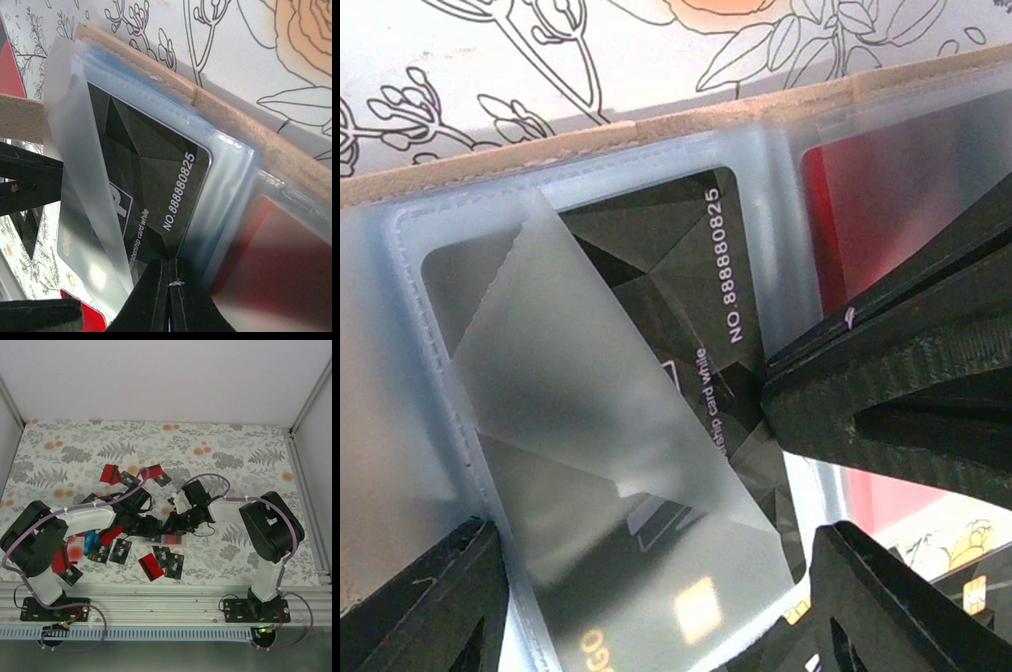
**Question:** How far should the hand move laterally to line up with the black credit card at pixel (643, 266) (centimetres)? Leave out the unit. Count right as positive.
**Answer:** -0.3

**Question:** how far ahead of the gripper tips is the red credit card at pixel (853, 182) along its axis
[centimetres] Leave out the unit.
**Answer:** 4.5

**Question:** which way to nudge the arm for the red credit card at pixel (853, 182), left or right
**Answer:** right

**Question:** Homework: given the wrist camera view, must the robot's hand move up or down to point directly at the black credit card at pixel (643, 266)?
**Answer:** up

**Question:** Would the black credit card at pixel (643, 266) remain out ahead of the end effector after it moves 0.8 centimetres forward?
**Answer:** yes

